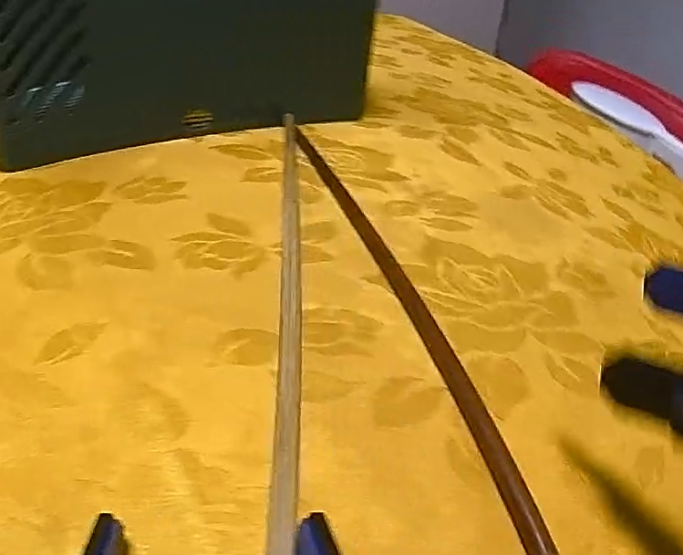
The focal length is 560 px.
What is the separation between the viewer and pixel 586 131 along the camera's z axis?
0.426 meters

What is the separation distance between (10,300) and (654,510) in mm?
226

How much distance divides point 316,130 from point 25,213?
6.44 inches

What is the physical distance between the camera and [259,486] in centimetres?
13.3

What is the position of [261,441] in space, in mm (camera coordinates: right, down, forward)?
(-21, 43, 144)

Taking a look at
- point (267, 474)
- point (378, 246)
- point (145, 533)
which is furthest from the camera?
point (378, 246)

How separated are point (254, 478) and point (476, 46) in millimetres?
1042

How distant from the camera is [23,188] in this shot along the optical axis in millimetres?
228

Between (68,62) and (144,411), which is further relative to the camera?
(68,62)

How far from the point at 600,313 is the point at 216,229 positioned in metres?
0.163

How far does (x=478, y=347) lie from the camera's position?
0.623ft

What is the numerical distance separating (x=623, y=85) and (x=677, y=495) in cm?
79.3

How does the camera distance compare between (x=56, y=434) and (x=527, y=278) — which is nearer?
(x=56, y=434)

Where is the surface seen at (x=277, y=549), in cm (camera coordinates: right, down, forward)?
(-1.3, 6.3, 12.0)

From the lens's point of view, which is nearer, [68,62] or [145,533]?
[145,533]

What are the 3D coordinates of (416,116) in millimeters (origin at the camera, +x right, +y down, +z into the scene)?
(52, -105, 356)

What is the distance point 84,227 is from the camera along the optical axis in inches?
8.21

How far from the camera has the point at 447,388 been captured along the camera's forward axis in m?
0.171

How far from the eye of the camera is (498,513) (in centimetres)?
13.9

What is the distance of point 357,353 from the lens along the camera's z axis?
17.6 cm

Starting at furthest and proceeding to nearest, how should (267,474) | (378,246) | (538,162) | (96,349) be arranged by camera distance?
1. (538,162)
2. (378,246)
3. (96,349)
4. (267,474)

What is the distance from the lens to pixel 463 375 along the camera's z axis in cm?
17.6

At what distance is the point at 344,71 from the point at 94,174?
15.0 centimetres
